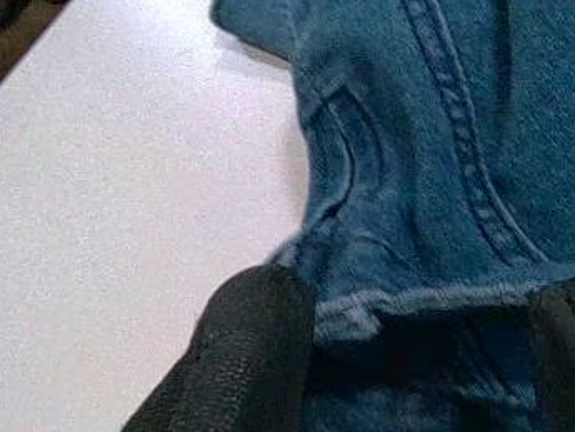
the spot at (507, 94) vs the spot at (209, 257), which is further away Answer: the spot at (209, 257)
the spot at (360, 79) vs the spot at (262, 226), which is further away Answer: the spot at (262, 226)
the spot at (234, 64) vs the spot at (314, 150), which is further away Answer: the spot at (234, 64)
What's the camera's distance to the spot at (227, 22) in millimetres? Answer: 320 millimetres
Distance of the spot at (209, 257) relative to the spot at (262, 226) in millimetres? Answer: 26 millimetres
